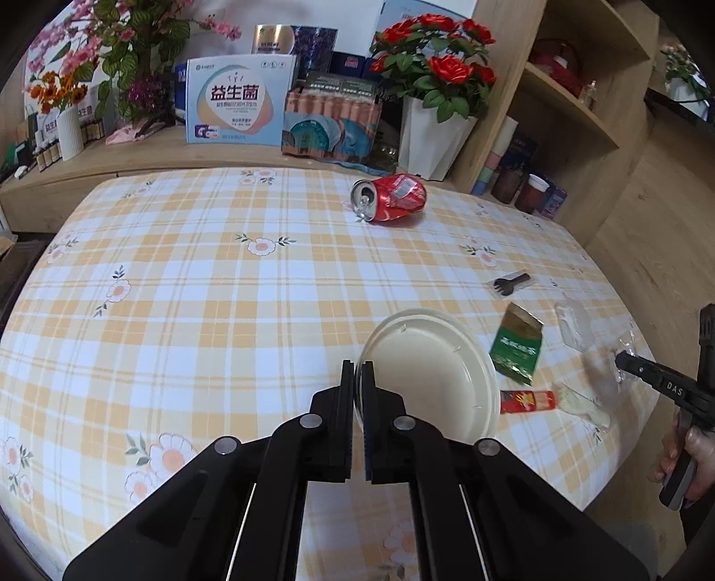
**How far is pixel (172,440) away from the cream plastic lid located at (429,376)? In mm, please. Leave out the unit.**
177

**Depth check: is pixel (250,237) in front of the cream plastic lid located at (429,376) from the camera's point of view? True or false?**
False.

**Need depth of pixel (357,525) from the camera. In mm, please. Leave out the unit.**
136

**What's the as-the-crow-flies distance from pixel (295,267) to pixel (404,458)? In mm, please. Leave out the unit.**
236

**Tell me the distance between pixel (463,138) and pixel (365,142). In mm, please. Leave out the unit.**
227

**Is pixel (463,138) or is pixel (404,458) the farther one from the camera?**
pixel (463,138)

